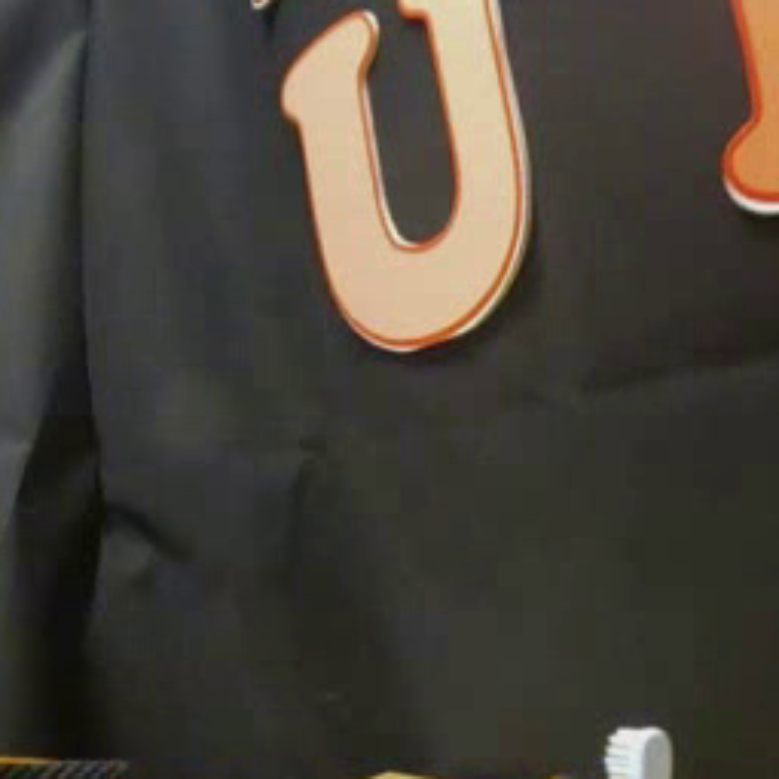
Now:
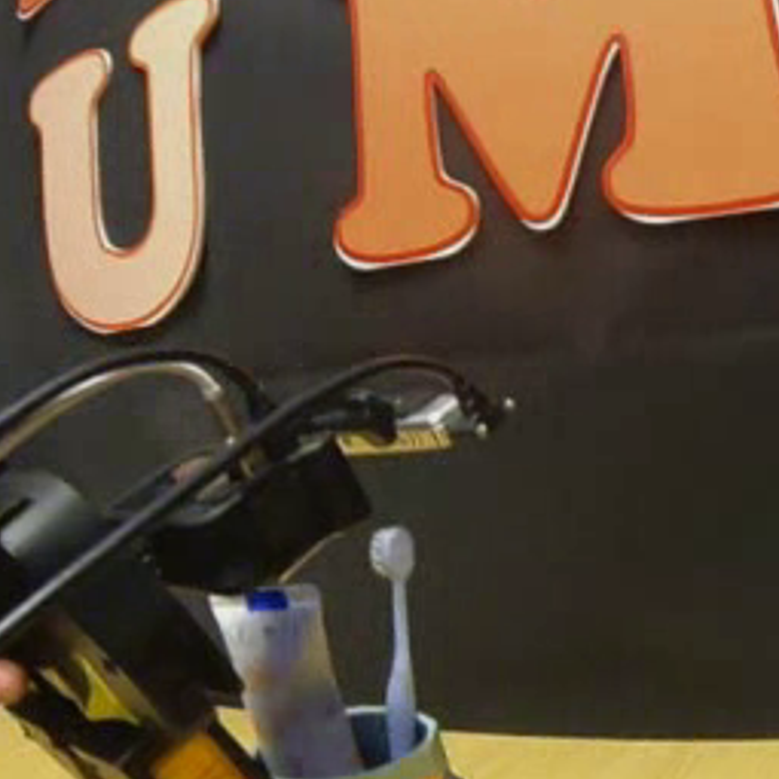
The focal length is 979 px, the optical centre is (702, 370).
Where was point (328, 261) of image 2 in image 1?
[719, 208]
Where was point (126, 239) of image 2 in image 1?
[424, 228]
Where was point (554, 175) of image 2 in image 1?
out of view
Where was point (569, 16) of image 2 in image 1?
out of view
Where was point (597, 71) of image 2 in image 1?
out of view
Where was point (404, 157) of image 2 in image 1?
out of view
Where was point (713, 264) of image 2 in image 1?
out of view
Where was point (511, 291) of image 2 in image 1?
out of view
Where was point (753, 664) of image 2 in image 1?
out of view
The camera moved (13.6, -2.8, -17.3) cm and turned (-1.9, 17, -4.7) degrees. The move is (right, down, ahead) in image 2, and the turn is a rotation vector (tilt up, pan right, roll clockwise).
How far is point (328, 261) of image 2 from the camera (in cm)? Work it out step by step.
In image 1: (719, 208)
Lens distortion: too large to triangulate
Estimated depth ≈ 66.2 cm
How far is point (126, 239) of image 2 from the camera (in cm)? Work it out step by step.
In image 1: (424, 228)
Lens distortion: too large to triangulate
Estimated depth ≈ 74.7 cm
